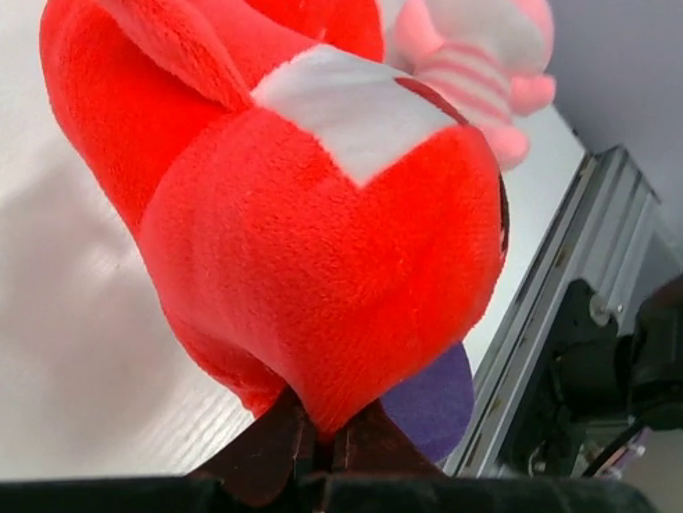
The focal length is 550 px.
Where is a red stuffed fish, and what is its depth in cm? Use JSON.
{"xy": [304, 196], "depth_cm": 10.1}
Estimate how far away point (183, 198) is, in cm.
11.9
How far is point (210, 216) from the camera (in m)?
0.111
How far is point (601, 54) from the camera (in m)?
0.551
